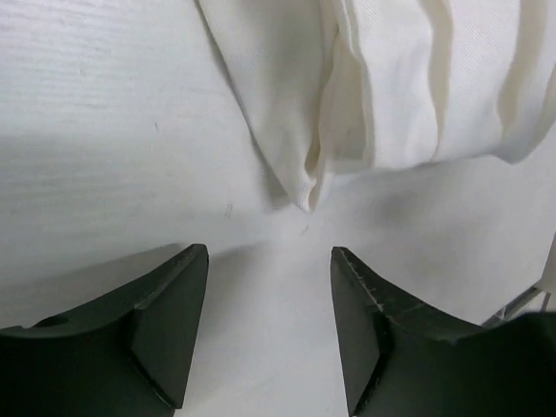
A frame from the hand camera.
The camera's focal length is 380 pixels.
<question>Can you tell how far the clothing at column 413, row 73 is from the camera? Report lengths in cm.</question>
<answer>Roughly 13.3 cm</answer>
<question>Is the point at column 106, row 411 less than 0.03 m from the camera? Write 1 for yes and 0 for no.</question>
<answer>0</answer>
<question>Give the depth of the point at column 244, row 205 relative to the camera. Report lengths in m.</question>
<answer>Roughly 0.169 m</answer>
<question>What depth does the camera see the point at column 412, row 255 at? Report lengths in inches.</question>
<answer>Roughly 11.6 in</answer>
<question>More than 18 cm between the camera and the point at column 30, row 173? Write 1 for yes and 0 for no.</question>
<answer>0</answer>
